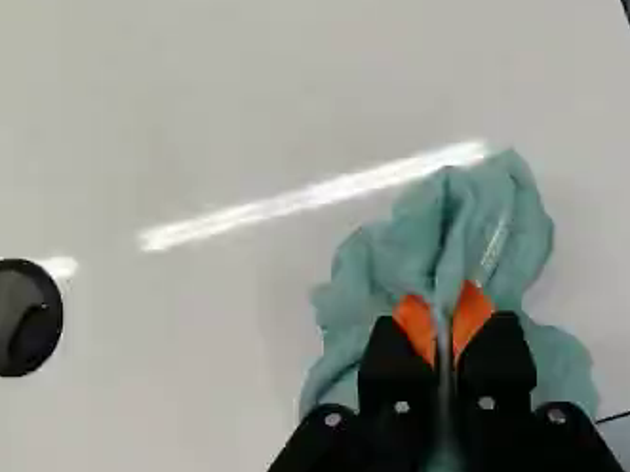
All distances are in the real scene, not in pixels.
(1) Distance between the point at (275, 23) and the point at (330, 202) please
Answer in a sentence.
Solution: That's roughly 5.6 inches.
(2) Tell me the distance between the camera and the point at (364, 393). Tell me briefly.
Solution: 5.2 inches.
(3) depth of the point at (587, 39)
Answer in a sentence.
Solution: That's 10.8 inches.
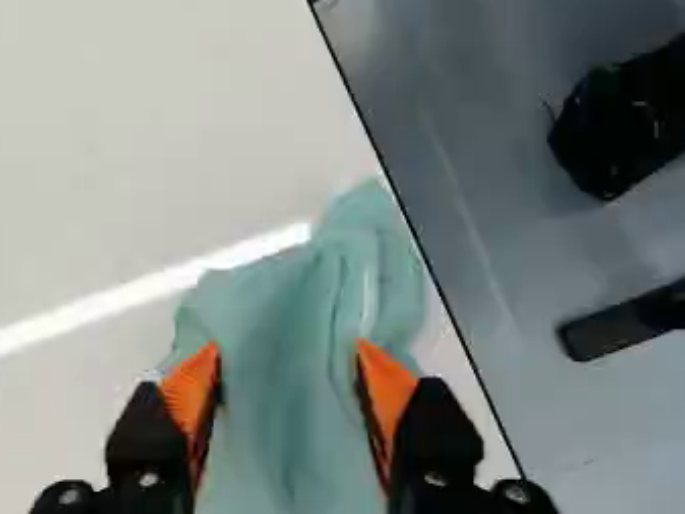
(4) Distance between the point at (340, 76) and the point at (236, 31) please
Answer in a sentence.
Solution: That's roughly 3.2 inches.
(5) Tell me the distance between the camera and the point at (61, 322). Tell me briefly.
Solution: 12.2 inches.
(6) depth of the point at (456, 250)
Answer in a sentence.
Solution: That's 44.1 inches.
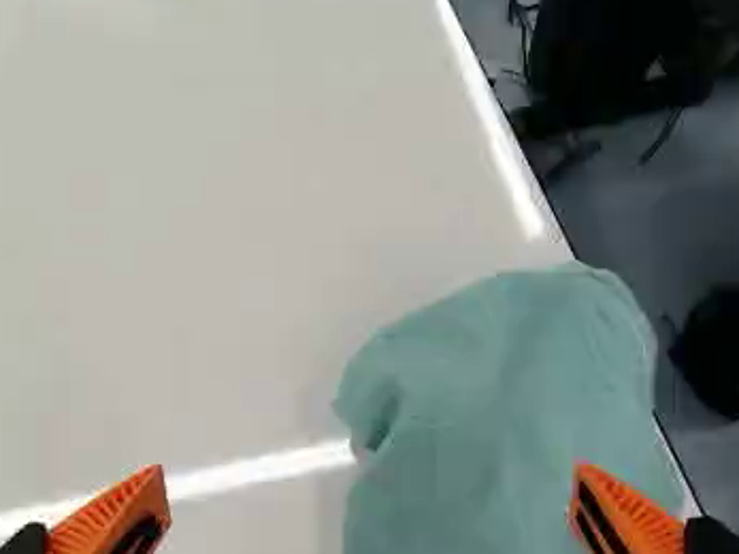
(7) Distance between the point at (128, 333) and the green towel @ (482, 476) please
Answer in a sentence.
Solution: That's roughly 9.4 inches.
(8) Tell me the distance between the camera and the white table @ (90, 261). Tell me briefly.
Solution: 13.9 inches.
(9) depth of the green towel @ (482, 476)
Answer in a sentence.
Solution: That's 7.9 inches.
